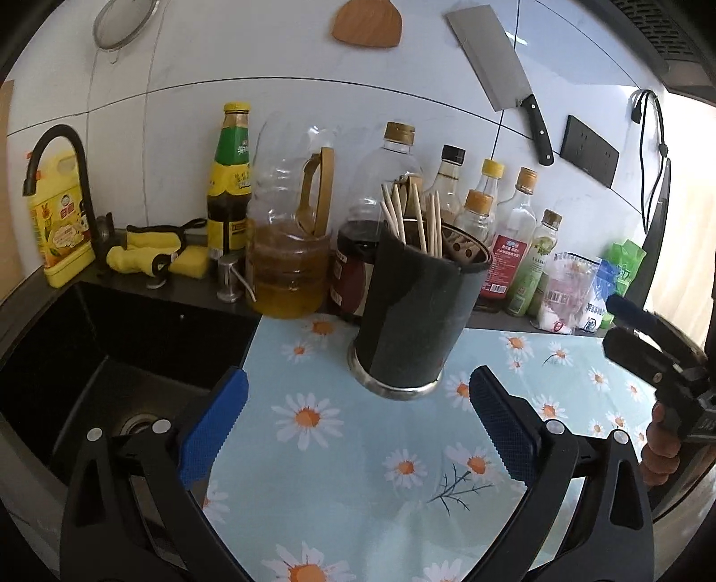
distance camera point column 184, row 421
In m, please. 0.067 m.
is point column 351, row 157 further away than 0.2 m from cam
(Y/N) Y
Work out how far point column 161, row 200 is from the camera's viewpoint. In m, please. 0.391 m.
